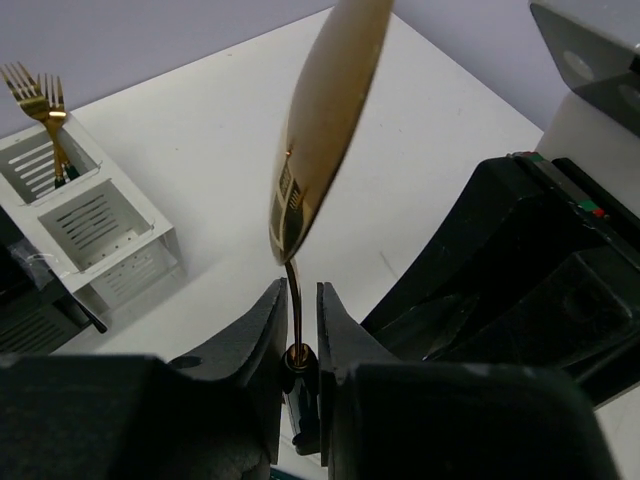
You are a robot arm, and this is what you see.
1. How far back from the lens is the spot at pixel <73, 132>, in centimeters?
41.5 cm
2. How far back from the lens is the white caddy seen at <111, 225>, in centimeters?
45.6 cm
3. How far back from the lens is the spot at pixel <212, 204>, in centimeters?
55.7 cm
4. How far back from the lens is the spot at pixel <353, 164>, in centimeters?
64.6 cm
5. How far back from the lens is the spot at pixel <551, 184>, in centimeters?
11.3 cm
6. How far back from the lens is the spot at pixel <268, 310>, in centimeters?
10.9 cm
